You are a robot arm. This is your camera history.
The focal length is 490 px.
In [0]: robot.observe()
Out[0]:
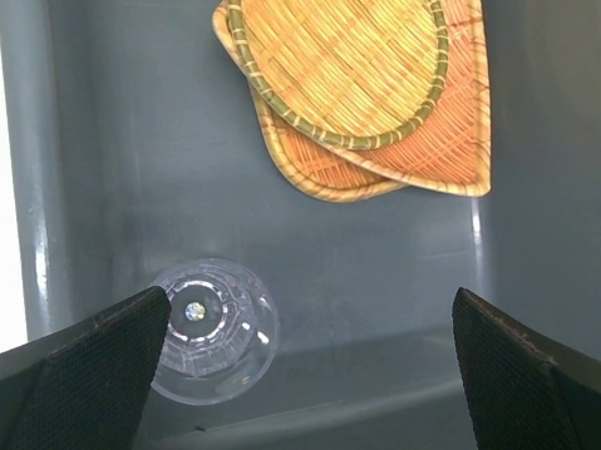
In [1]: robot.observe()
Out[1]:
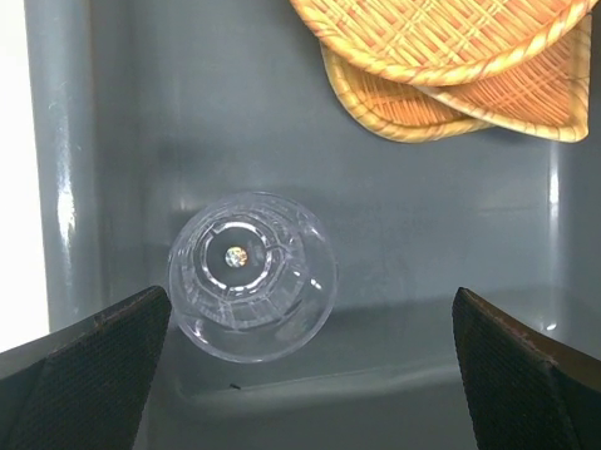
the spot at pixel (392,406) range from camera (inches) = 13.1
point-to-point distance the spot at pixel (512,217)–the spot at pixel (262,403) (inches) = 9.2
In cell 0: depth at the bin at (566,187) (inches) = 14.3
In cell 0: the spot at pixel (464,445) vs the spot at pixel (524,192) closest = spot at pixel (464,445)
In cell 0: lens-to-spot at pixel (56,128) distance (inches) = 8.6
